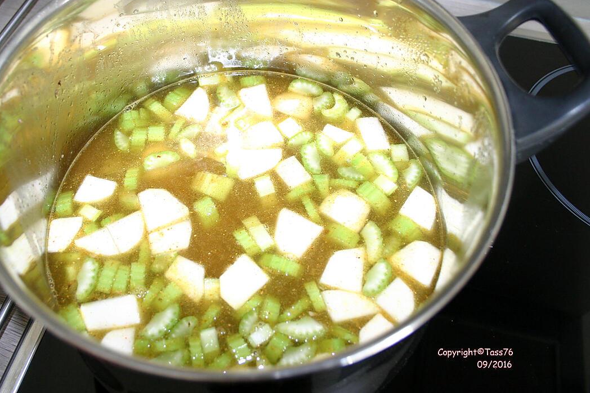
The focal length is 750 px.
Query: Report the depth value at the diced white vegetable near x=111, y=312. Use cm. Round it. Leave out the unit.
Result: 38
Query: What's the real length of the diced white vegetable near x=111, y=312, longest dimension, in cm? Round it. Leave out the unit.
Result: 3
